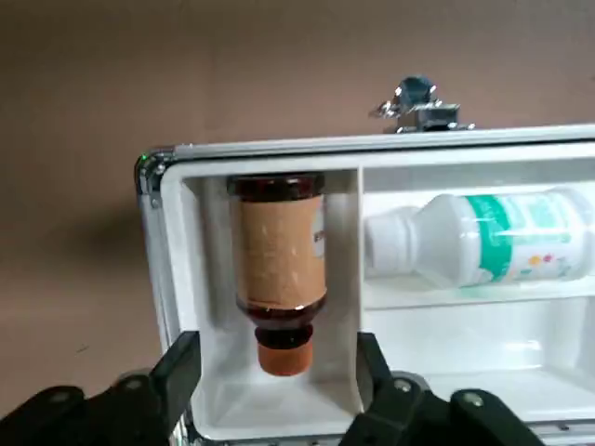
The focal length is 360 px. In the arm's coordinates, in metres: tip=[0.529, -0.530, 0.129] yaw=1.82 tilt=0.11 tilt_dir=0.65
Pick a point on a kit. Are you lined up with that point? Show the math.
Kit: pixel (265, 426)
Going straight down, the gripper lands at: (280, 332)
Error right in the image ≈ -0.009 m
Error up in the image ≈ -0.056 m
Image right, in the arm's axes = (cos(yaw), sin(yaw)) = (cos(1.82), sin(1.82)) = (-0.247, 0.969)
Image up, in the arm's axes = (-sin(yaw), cos(yaw)) = (-0.969, -0.247)
Move = error right * image right + error up * image up = -0.009 * (-0.247, 0.969) + (-0.056) * (-0.969, -0.247) = (0.056, 0.005) m
Goal = tip + move = (0.529, -0.530) + (0.056, 0.005) = (0.585, -0.525) m
Distance to move = sqrt(0.056^2 + 0.005^2) = 0.056 m
Lined up (within 0.02 m)? 0.056 >= 0.02, so no
